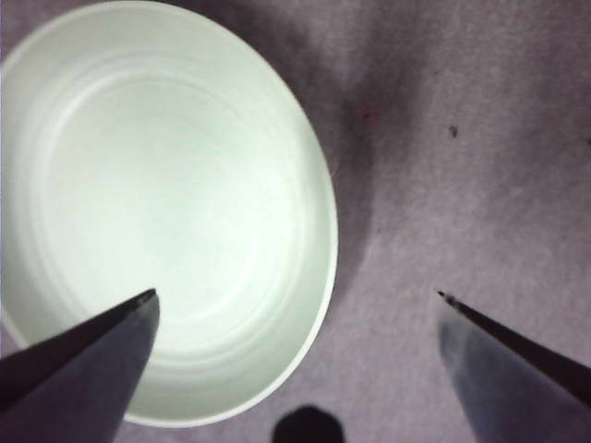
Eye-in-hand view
Query: If you stretched a string from the spot at x=87, y=163 straight to the spot at x=367, y=195, how long would it be? Give it in cm.
Result: 15.5 centimetres
Query: What is the depth value of the spot at x=389, y=129? Give it in cm.
Result: 18.7 centimetres
Query: Please give distance of the spot at x=555, y=54 from the spot at x=472, y=384. Give it in cm.
Result: 13.4 centimetres
Query: how far past the spot at x=472, y=384 is the spot at x=87, y=163, depth-wise
Give it in cm.
Result: 11.9 centimetres
Query: Which is the more distant of the spot at x=111, y=277 and the spot at x=555, y=54?
Result: The spot at x=111, y=277
Query: What distance separates the spot at x=367, y=195 from the camera? Give it in cm.
Result: 19.4 centimetres
Query: What's the distance between the spot at x=321, y=181 and the spot at x=111, y=277? Give it in cm.
Result: 13.9 centimetres
Query: Looking at this photo, what's the depth of the spot at x=321, y=181? Give it in cm.
Result: 18.6 centimetres
